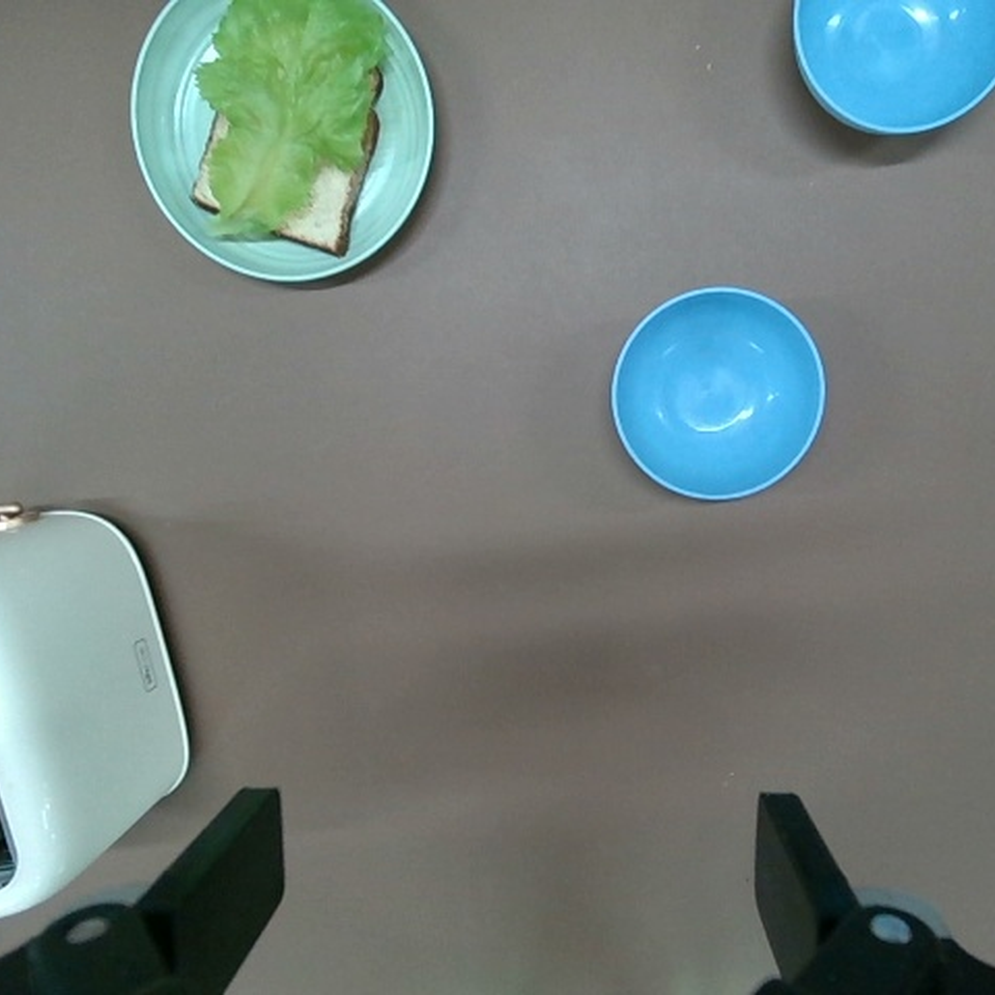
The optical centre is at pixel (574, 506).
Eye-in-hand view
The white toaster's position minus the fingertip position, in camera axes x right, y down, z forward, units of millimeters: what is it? (-298, 65, 299)
